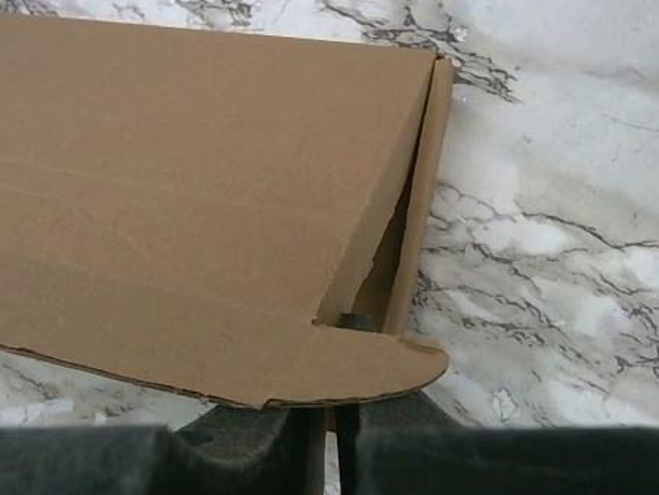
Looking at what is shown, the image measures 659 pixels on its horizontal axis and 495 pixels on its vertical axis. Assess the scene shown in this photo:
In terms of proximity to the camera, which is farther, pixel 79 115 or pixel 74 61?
pixel 74 61

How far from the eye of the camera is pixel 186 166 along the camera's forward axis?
158 mm

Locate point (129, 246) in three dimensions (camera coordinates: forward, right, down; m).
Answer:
(0.134, -0.045, 0.000)

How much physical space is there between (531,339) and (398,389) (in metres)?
0.128

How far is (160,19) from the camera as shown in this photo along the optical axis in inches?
10.83

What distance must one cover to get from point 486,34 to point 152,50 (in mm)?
130

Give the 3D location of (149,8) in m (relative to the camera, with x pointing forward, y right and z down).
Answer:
(0.278, -0.084, -0.113)

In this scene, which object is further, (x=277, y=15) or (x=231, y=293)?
(x=277, y=15)

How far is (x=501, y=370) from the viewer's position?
204 millimetres

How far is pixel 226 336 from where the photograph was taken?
0.355 feet

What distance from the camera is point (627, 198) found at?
0.206m

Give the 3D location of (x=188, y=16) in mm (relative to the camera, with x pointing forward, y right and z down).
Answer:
(271, -65, -106)

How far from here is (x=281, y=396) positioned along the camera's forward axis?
0.296 feet

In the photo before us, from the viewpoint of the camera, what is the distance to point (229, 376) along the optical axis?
98 mm

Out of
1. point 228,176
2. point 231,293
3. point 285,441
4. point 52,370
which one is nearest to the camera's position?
point 285,441

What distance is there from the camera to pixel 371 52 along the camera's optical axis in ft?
0.677

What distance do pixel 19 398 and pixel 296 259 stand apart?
7.24 inches

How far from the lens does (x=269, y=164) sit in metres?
0.157

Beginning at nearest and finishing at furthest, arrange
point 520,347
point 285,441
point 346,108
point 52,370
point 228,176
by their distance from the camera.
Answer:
1. point 285,441
2. point 228,176
3. point 346,108
4. point 520,347
5. point 52,370

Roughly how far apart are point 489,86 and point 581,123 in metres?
0.038

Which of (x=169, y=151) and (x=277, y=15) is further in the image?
(x=277, y=15)

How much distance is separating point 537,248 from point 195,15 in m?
0.184

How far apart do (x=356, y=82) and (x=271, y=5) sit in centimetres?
9.5
